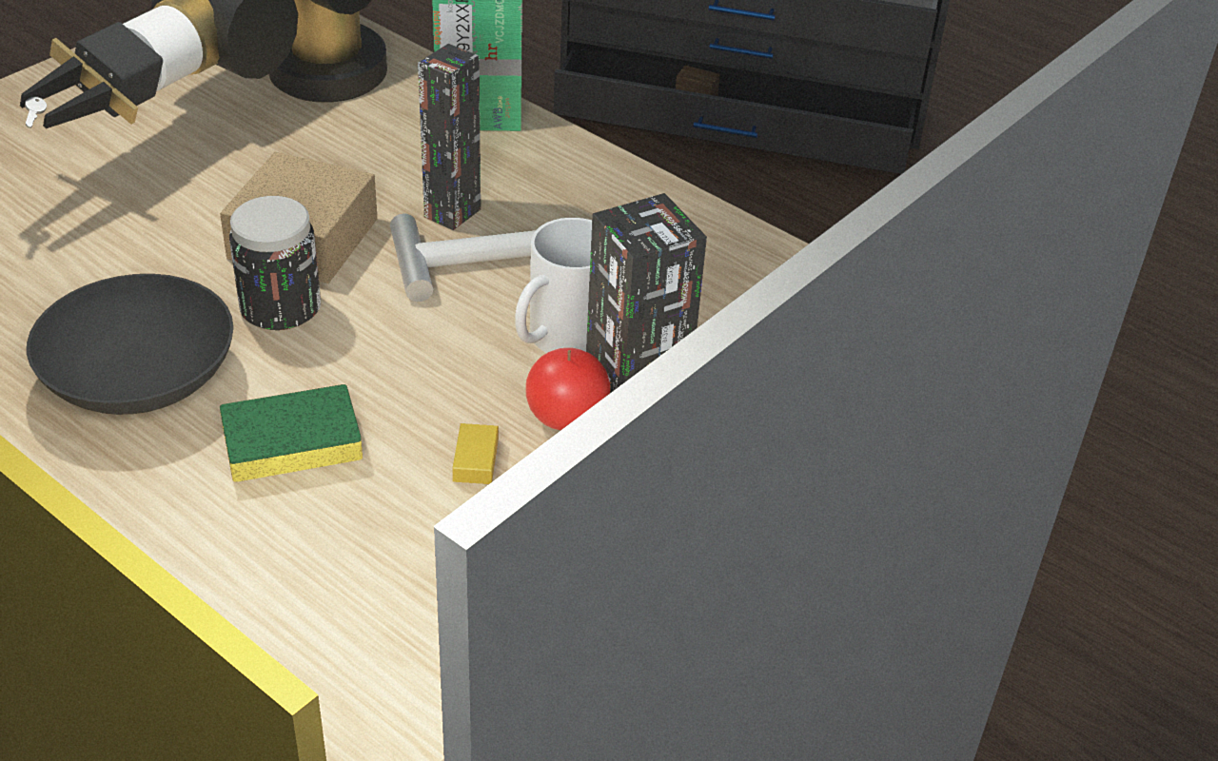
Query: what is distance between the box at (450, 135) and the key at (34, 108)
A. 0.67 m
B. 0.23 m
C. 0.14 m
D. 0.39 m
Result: D
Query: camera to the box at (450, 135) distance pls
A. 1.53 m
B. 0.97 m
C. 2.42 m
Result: A
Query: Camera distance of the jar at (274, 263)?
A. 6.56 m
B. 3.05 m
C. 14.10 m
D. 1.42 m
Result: D
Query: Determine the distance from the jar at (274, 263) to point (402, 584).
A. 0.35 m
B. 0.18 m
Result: A
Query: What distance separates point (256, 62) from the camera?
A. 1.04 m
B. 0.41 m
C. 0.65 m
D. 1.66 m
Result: D
